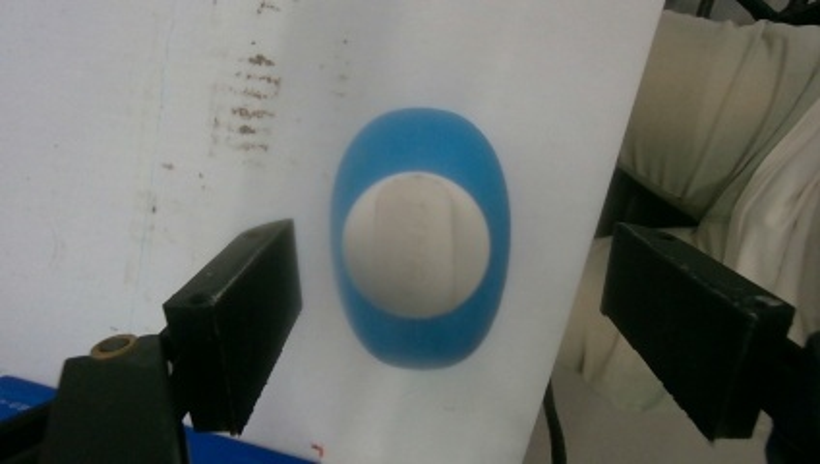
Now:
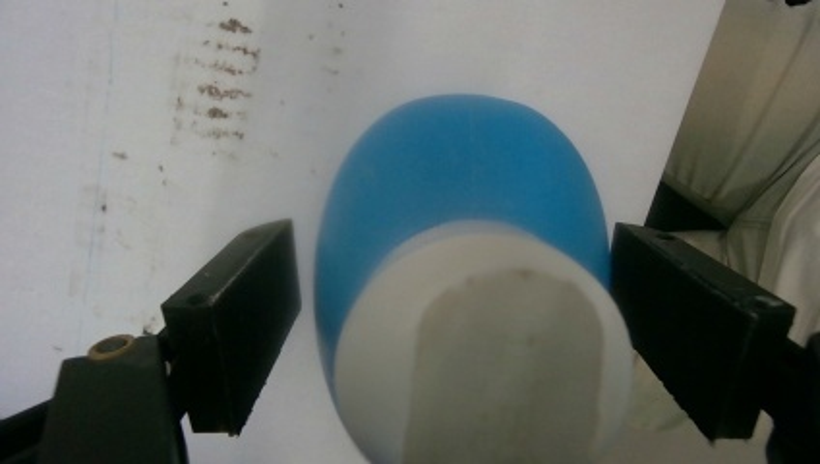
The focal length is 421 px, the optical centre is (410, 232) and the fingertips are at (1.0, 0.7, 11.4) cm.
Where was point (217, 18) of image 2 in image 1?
[247, 54]
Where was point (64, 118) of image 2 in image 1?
[124, 137]
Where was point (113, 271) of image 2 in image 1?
[160, 262]
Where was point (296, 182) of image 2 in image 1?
[311, 185]
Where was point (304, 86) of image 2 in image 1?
[316, 106]
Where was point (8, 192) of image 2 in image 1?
[78, 198]
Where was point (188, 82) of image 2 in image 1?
[223, 105]
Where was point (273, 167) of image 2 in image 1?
[292, 172]
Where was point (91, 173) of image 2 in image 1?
[144, 181]
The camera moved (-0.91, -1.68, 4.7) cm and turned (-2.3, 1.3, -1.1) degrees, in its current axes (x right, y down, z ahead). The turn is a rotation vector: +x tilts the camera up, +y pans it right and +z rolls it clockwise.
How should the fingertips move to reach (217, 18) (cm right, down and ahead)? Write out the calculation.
Same point in image 1: (247, 54)
Lens distortion: small
Without the rotation = (247, 54) rotated by (2.3, -1.3, 1.1) degrees = (237, 29)
Disparity in x = 237 - 217 = 20 px
Pixels from centre = 237 - 410 = -173 px
Depth = (focal length * move right - pixels from centre * move ahead) / disparity = (421 * (-0.91) - (-173) * 4.7) / 20 = (-383.11 - (-813.1)) / 20 = 429.99 / 20 = 21.5 cm
Right of the camera: about -10.0 cm
Down from the camera: about -11.1 cm
Offset = (right, down, depth) - fingertips = (-10.0, -11.1, 21.5) - (1.0, 0.7, 11.4) = (-11.0, -11.8, 10.1) cm
Between the fingers? no
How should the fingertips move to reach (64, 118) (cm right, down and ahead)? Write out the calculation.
Same point in image 1: (124, 137)
Lens distortion: small
Without the rotation = (124, 137) rotated by (2.3, -1.3, 1.1) degrees = (109, 112)
Disparity in x = 109 - 64 = 45 px
Pixels from centre = 109 - 410 = -301 px
Depth = (focal length * move right - pixels from centre * move ahead) / disparity = (421 * (-0.91) - (-301) * 4.7) / 45 = (-383.11 - (-1414.7)) / 45 = 1031.59 / 45 = 22.9 cm
Right of the camera: about -19.0 cm
Down from the camera: about -6.3 cm
Offset = (right, down, depth) - fingertips = (-19.0, -6.3, 22.9) - (1.0, 0.7, 11.4) = (-20.0, -7.0, 11.5) cm
Between the fingers? no
